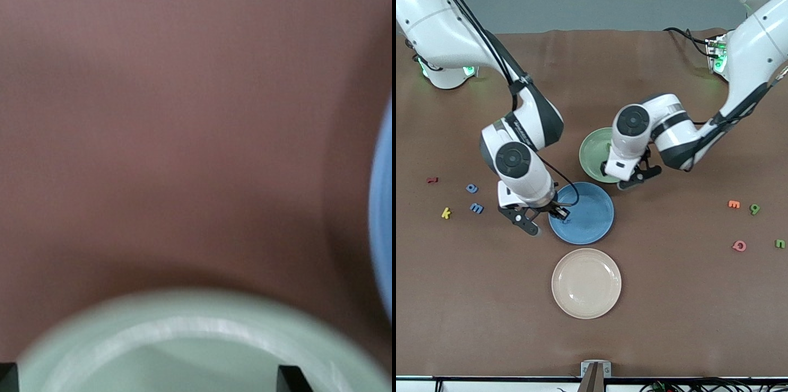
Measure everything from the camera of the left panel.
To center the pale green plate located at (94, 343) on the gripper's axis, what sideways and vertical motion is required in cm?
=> left by 2.5 cm / up by 0.7 cm
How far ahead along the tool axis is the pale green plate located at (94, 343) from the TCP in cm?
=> 2.8 cm
